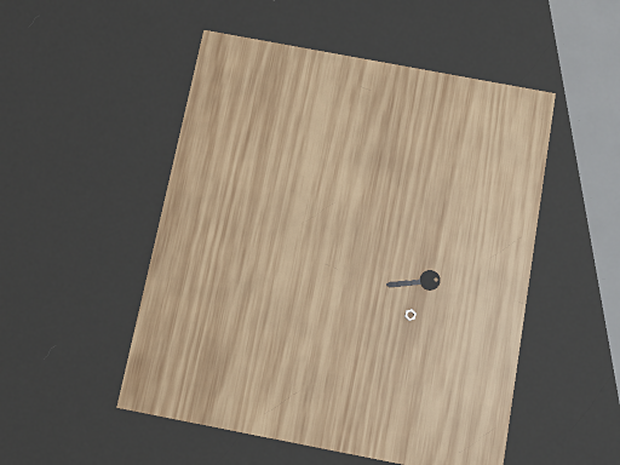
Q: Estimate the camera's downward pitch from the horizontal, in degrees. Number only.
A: 80
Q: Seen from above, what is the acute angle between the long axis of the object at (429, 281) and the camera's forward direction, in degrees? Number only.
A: 75
